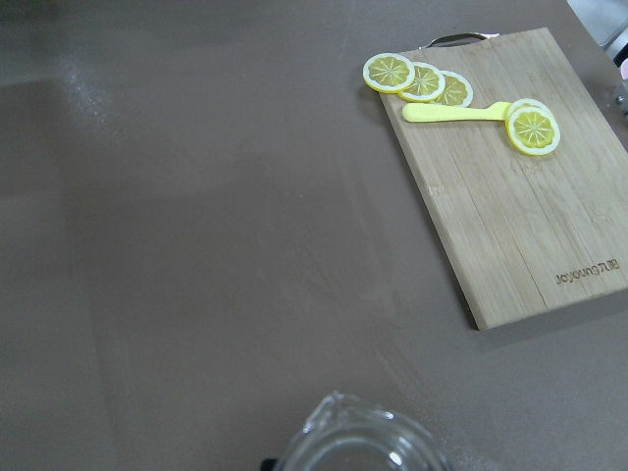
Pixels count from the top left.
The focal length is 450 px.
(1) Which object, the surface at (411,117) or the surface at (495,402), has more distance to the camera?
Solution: The surface at (411,117) is the farther one.
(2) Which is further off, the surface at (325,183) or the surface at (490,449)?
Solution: The surface at (325,183) is more distant.
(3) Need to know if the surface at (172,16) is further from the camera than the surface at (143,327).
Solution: Yep.
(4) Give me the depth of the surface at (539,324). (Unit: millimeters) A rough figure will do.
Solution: That's 431 millimetres.
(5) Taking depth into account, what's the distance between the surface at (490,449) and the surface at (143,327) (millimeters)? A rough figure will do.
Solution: About 317 millimetres.
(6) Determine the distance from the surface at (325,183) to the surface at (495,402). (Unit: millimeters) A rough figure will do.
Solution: About 261 millimetres.
